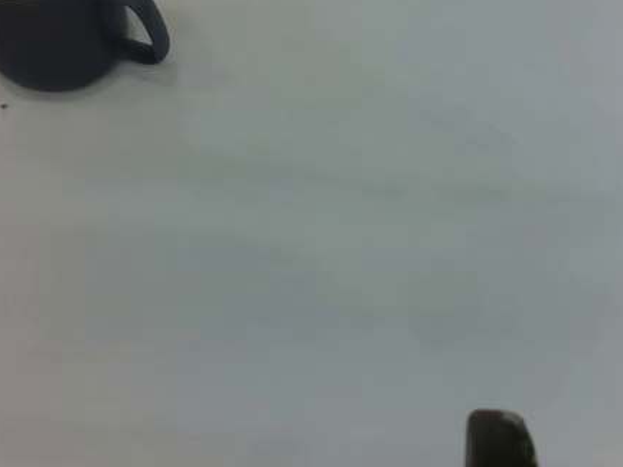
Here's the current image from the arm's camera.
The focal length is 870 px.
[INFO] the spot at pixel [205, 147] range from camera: 56.3 cm.
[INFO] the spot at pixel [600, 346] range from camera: 49.2 cm.
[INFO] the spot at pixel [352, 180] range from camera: 54.9 cm.
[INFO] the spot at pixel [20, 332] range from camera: 50.4 cm.
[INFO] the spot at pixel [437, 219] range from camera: 53.4 cm.
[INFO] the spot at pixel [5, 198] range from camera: 54.7 cm.
